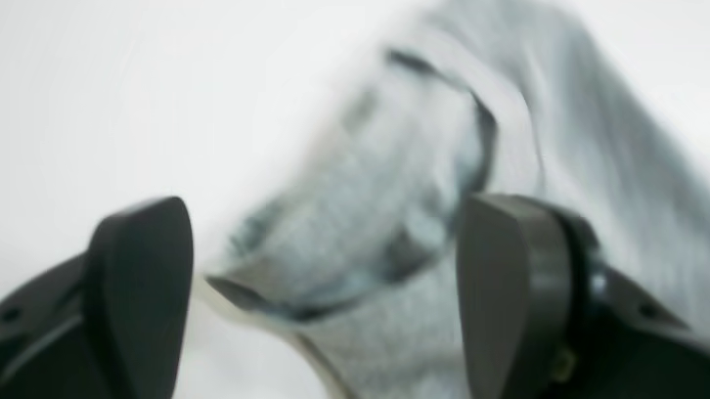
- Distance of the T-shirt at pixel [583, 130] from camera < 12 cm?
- no
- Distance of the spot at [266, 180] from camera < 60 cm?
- yes
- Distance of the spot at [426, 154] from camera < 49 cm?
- yes
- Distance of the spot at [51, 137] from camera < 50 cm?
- yes
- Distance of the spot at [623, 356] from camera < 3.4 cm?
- no
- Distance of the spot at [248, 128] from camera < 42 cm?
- yes
